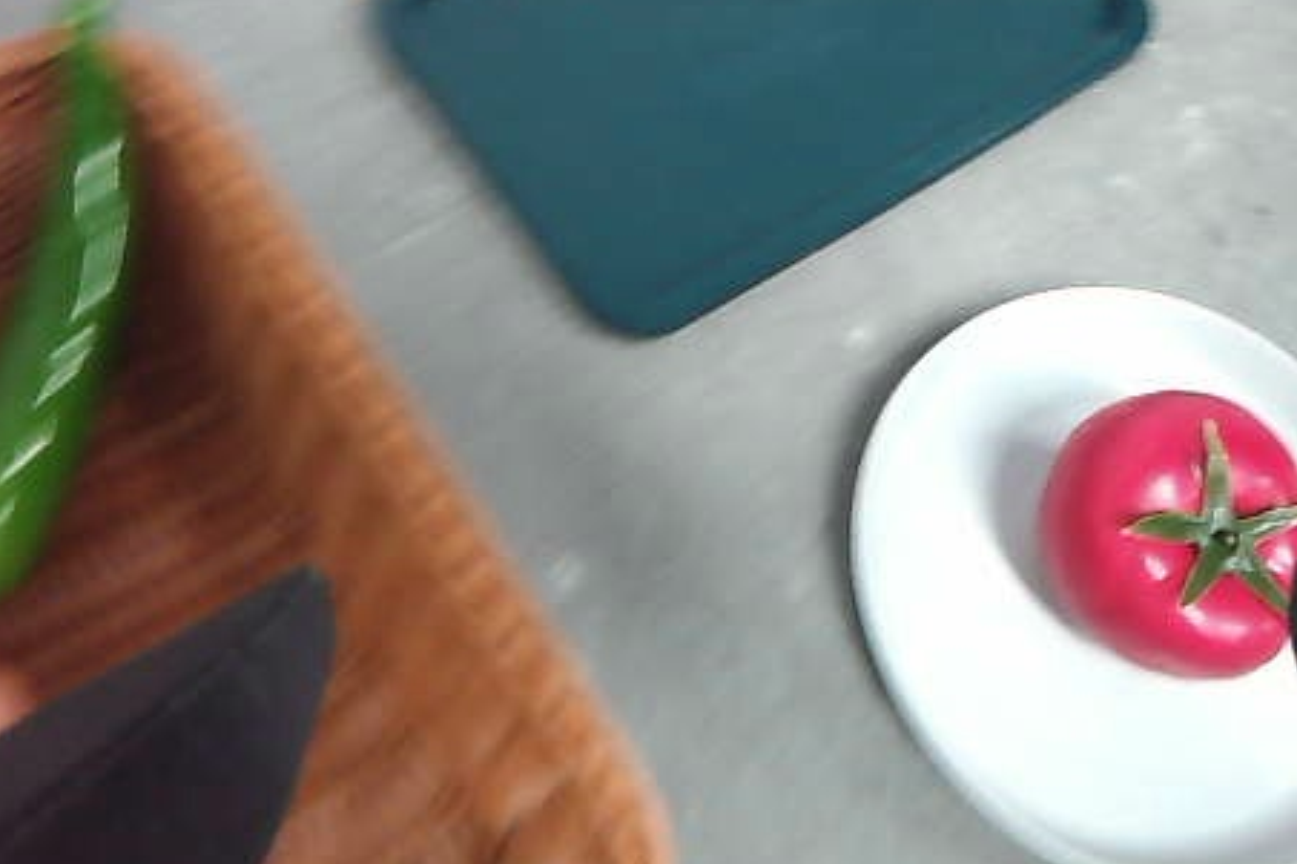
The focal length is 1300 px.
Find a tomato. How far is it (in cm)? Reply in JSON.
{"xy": [1180, 523], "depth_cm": 36.3}
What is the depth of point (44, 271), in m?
0.348
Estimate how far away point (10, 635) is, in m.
0.336
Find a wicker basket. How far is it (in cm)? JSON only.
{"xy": [472, 825], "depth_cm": 33.8}
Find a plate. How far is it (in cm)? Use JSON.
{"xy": [1160, 785], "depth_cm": 38.6}
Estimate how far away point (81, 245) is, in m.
0.345
